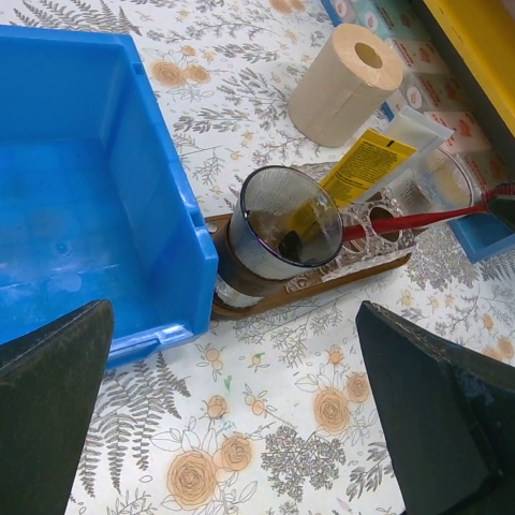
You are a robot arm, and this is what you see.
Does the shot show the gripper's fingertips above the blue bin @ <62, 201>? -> No.
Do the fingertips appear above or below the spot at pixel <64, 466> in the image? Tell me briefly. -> In the image, the fingertips are above the spot at pixel <64, 466>.
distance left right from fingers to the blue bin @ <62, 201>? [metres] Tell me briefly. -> Best guess: 0.156 m left.
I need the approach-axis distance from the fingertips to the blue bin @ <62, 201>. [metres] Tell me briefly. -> Approx. 0.195 m.
